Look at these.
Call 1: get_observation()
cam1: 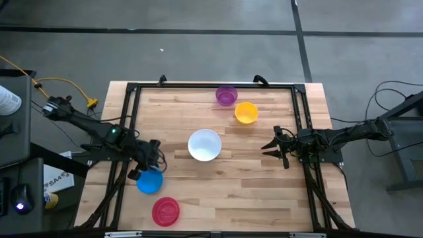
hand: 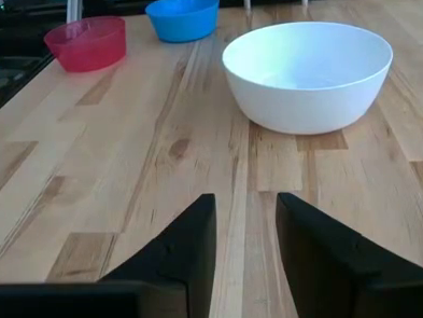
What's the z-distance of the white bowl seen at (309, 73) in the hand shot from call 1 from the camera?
394 millimetres.
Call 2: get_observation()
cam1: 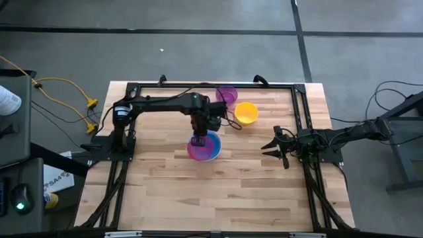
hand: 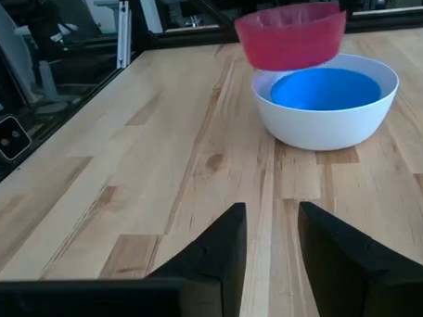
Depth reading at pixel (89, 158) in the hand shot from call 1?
341 millimetres.
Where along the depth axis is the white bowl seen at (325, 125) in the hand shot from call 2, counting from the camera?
281 millimetres.
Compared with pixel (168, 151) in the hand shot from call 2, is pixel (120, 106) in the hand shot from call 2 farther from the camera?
Yes.
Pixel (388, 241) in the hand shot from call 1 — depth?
231 millimetres.
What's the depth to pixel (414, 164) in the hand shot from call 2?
276 millimetres.
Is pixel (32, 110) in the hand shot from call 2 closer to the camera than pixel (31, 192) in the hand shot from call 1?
No.
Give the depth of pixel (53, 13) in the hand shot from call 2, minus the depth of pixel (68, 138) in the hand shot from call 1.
433 millimetres.
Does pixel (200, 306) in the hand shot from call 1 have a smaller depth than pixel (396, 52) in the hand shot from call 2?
Yes.
